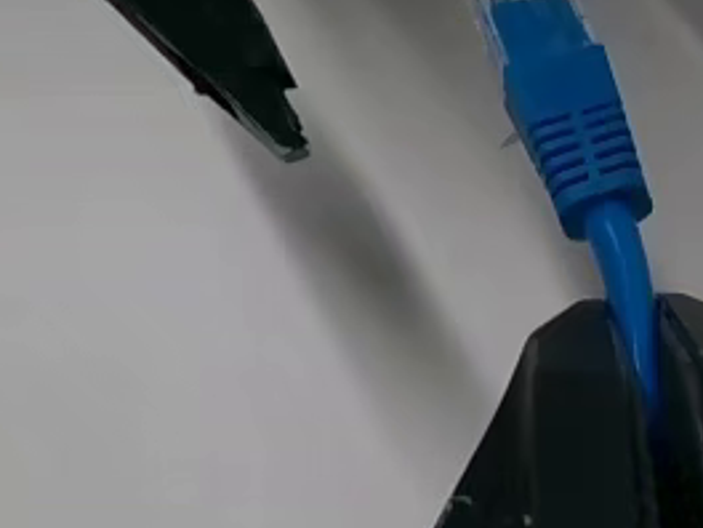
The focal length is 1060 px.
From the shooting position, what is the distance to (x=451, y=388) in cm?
16.1

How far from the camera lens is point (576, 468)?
2.65 inches

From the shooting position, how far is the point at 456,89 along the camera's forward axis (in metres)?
0.190

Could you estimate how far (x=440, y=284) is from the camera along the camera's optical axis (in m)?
0.171

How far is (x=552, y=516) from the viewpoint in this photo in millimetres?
64

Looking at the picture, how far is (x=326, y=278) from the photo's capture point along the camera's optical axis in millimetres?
173

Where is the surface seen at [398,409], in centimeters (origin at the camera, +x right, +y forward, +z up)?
(0.7, 16.1, -2.2)

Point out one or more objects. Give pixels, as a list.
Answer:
- blue ethernet cable (568, 137)

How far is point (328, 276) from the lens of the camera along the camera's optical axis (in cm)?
17.4

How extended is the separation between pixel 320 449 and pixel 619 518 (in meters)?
0.098

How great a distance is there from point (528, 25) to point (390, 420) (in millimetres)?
65

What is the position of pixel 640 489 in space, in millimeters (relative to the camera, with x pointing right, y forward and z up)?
(19, 67, -15)

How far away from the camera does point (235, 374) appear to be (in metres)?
0.167

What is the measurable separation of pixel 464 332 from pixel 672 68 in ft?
0.218

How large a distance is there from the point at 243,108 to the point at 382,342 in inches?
2.11
